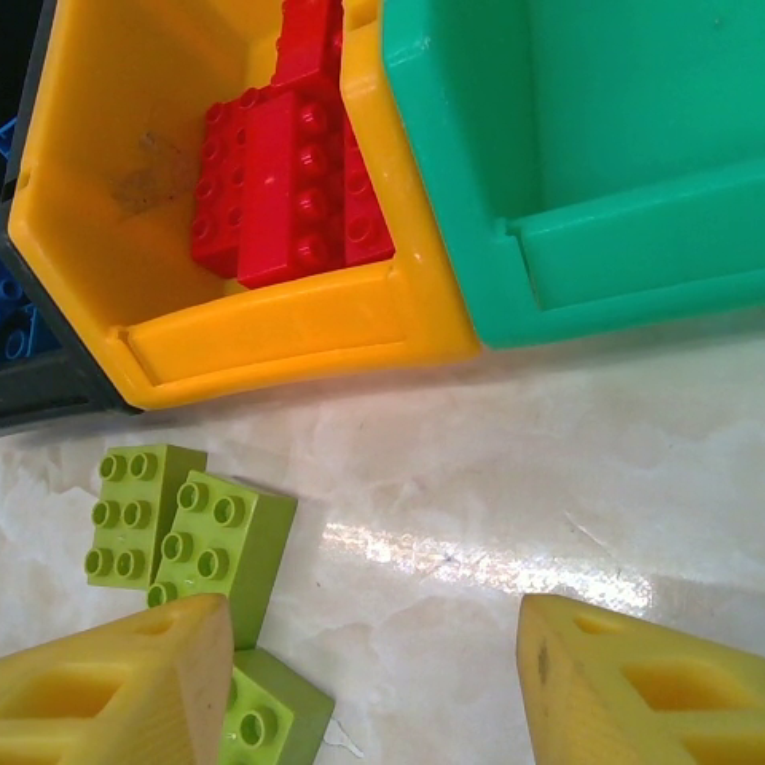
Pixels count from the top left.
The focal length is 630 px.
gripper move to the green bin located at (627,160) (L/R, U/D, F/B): Right 6.9 cm, up 5.5 cm and forward 11.0 cm.
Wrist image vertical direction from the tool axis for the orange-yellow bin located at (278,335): Up.
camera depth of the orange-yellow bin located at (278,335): 16.8 cm.
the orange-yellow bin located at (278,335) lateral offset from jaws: Left 2.5 cm.
